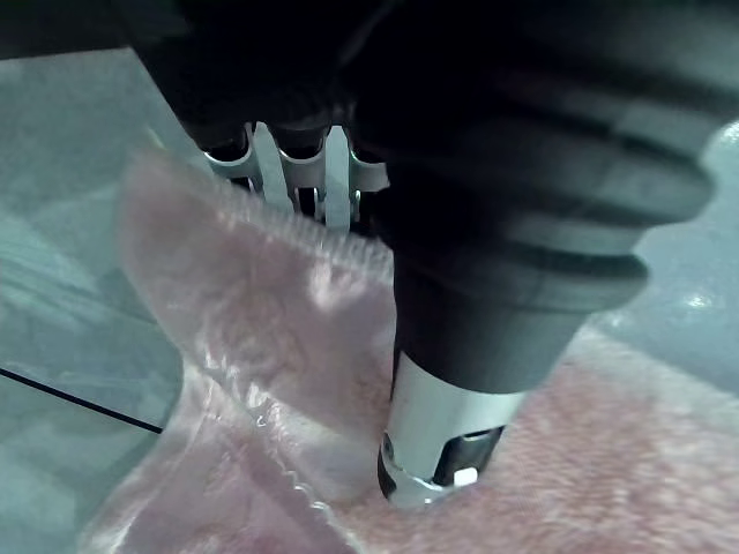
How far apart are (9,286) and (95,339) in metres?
0.08

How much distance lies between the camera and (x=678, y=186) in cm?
5.0

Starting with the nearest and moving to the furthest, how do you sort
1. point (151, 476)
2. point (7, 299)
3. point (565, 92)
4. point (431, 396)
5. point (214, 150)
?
point (565, 92)
point (431, 396)
point (214, 150)
point (151, 476)
point (7, 299)

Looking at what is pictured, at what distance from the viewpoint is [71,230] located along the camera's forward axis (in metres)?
0.21

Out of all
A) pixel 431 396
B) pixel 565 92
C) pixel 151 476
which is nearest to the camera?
pixel 565 92

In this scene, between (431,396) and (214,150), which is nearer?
(431,396)

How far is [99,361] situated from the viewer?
191 mm

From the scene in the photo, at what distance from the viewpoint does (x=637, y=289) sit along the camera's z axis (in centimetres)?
5.8

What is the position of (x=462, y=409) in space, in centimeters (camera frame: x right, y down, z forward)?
(1.7, 2.5, 7.2)

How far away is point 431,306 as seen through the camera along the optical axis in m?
0.06

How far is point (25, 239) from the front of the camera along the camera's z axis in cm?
21.5

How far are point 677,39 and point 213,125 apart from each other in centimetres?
9.7

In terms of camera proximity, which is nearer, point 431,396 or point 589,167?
point 589,167

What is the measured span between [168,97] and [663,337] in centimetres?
17.1

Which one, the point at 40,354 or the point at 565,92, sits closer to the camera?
the point at 565,92

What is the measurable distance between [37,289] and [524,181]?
10.85 inches

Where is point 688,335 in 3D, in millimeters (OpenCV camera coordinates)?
(112, 17, 124)

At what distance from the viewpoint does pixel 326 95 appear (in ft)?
0.25

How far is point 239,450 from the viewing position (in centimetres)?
15.9

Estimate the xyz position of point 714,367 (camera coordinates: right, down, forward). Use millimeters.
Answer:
(117, 28, 120)

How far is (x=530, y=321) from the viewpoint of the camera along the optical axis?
6.1 cm

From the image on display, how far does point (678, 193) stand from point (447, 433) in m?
0.06

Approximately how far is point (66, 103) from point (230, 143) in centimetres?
20.2
